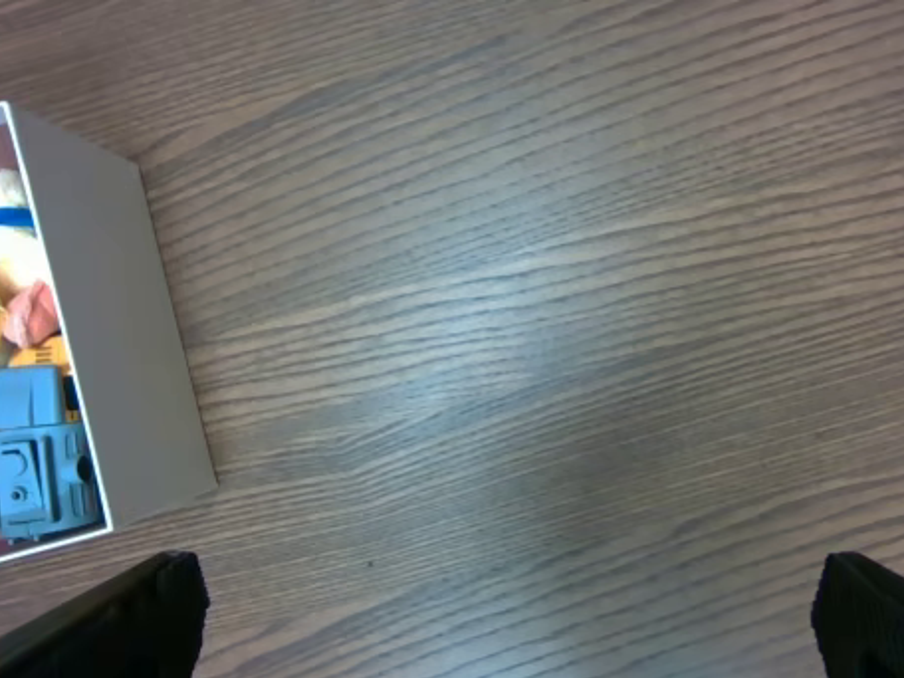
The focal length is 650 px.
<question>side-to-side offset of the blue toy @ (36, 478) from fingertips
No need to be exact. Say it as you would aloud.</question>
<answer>Eight inches left.</answer>
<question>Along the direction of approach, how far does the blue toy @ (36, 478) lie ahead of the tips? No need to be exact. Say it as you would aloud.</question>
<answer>Seven inches.</answer>
